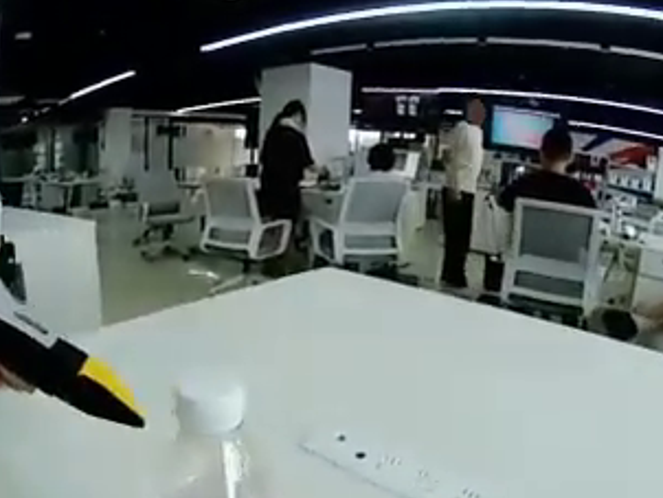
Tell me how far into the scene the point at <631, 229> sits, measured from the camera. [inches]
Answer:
The camera is 101.7 inches from the point at <631, 229>.
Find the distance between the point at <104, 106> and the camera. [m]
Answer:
The depth is 5.097 metres.
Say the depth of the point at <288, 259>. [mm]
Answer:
I'd say 3469 millimetres.
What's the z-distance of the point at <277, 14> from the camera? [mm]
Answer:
Around 4589 millimetres.
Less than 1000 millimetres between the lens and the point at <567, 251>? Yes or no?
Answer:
no
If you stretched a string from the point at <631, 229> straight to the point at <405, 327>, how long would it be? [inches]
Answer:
Close to 102.2 inches.
